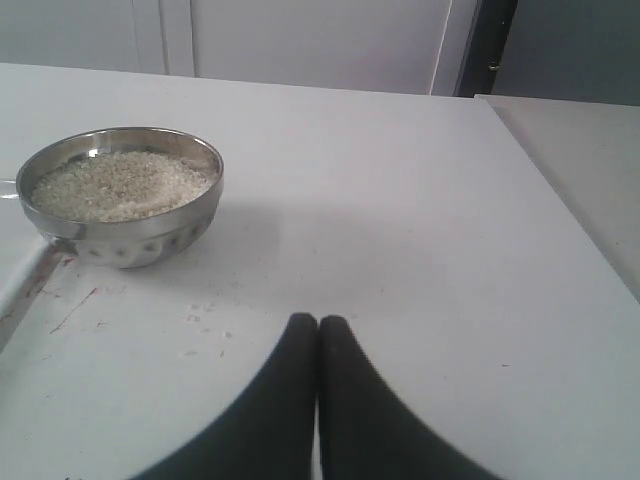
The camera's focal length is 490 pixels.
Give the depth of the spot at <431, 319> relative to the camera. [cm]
About 36.8 cm from the camera.
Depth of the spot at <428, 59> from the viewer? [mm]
Estimated at 1130 mm.
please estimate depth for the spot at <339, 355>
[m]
It's about 0.092 m away.
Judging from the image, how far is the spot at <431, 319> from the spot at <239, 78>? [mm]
Somewhere around 908 mm.
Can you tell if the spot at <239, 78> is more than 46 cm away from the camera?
Yes.
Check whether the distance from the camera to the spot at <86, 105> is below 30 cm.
No.
